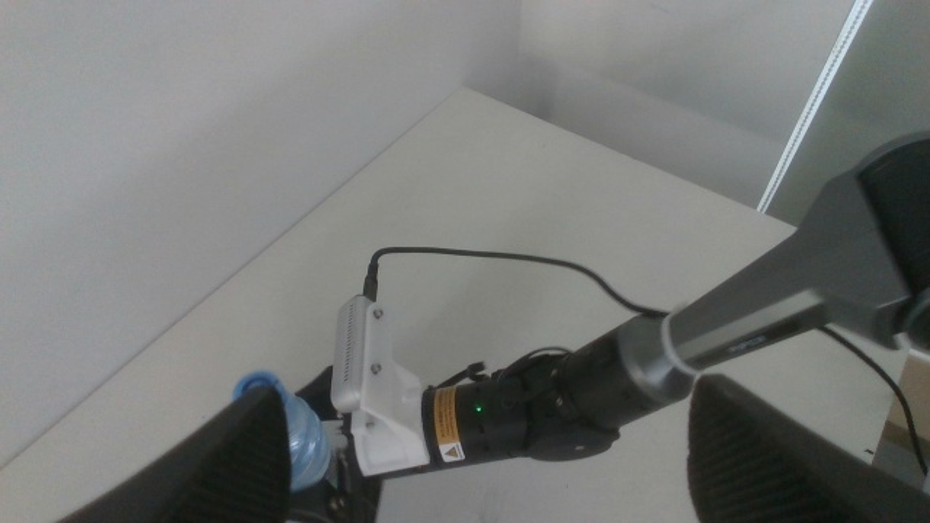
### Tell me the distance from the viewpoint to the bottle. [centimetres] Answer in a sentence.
The bottle is at a depth of 43.8 centimetres.

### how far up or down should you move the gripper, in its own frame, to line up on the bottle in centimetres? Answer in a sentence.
The TCP, moving up or down in the tool frame to center on the bottle, needs to go 20.1 centimetres down.

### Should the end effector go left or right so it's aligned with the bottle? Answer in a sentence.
To center on the bottle, the arm must translate left.

